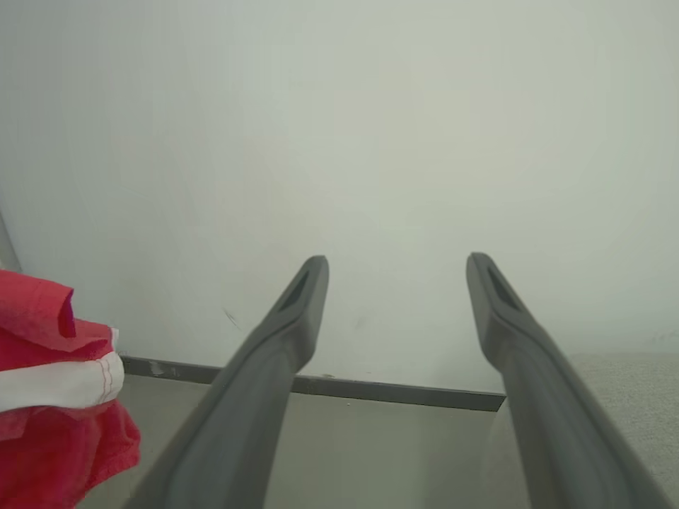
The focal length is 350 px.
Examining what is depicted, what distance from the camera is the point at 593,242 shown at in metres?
0.56

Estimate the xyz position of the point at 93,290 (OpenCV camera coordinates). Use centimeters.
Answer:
(-55.8, 8.5, 84.7)

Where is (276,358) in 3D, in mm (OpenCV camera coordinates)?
(-14, 24, 81)

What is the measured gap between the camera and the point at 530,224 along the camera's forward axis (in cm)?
57.4

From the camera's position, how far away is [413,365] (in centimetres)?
74.6

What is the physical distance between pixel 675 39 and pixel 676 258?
0.34m

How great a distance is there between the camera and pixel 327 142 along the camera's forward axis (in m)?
0.61

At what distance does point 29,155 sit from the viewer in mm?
753

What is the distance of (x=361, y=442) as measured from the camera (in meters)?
0.69

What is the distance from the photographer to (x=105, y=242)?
0.79 metres

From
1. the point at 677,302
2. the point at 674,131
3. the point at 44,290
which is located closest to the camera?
the point at 44,290

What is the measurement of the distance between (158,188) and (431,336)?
2.000ft

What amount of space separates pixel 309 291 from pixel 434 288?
23.56 inches

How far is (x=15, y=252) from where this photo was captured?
0.85 m

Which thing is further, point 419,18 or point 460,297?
point 460,297

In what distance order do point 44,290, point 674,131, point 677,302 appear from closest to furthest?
1. point 44,290
2. point 674,131
3. point 677,302

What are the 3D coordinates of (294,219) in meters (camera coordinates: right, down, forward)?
(-0.082, -0.065, 0.676)

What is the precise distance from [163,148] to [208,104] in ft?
0.41

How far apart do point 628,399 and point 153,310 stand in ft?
2.90

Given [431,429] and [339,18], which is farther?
[431,429]

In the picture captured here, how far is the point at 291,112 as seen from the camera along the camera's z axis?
1.993ft

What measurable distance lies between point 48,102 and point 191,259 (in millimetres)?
373

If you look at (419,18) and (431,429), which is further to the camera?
(431,429)
